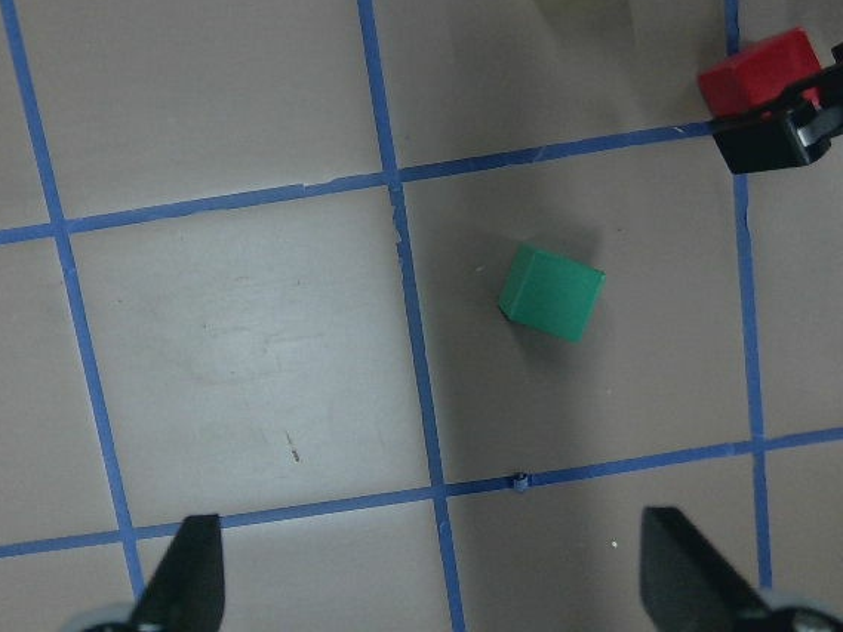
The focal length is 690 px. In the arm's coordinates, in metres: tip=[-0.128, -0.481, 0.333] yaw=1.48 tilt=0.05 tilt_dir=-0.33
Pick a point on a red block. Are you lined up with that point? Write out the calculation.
Red block: pixel (751, 76)
Going straight down, the gripper lands at: (396, 285)
Error right in the image ≈ 0.218 m
Error up in the image ≈ 0.136 m
Image right, in the arm's axes = (cos(yaw), sin(yaw)) = (cos(1.48), sin(1.48)) = (0.091, 0.996)
Image up, in the arm's axes = (-sin(yaw), cos(yaw)) = (-0.996, 0.091)
Move = error right × image right + error up × image up = 0.218 × (0.091, 0.996) + 0.136 × (-0.996, 0.091) = (-0.116, 0.230) m
New position = tip + move = (-0.128, -0.481) + (-0.116, 0.230) = (-0.244, -0.251) m
Distance to move = √((-0.116)² + 0.230²) = 0.258 m
Lined up (within 0.02 m)? 0.258 ≥ 0.02, so no
